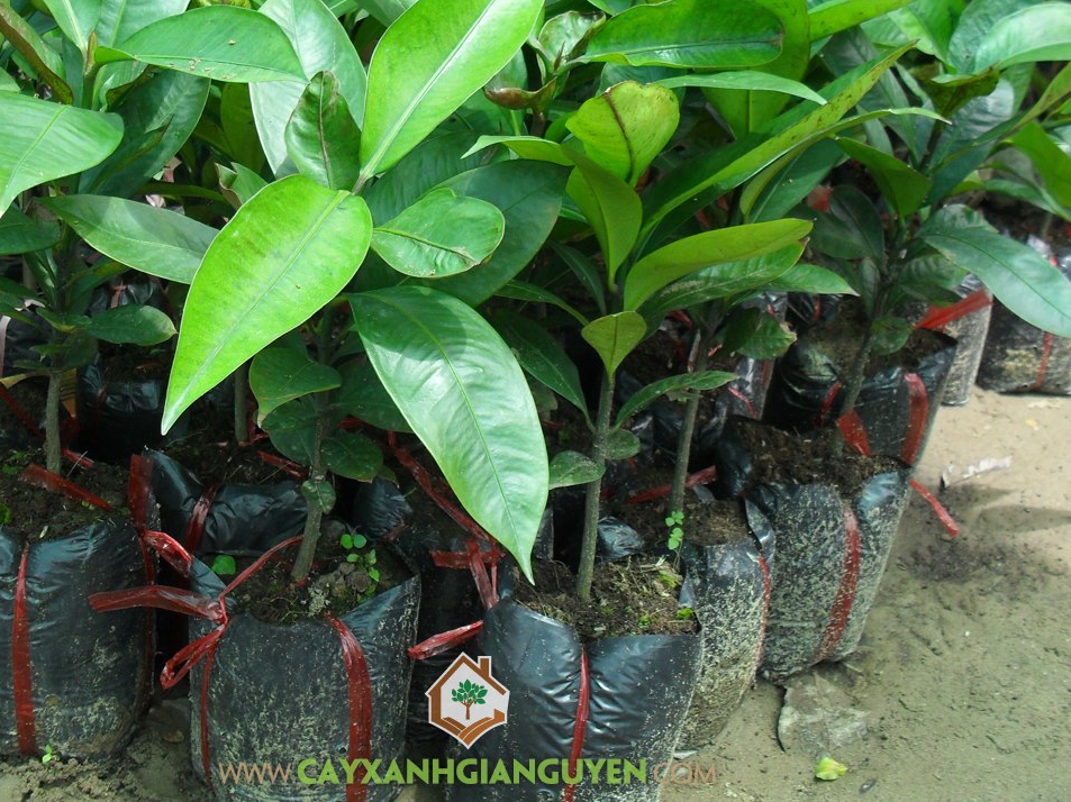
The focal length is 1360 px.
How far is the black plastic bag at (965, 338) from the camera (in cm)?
157.8
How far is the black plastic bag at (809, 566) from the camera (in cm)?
103.1
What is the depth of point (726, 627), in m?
0.881
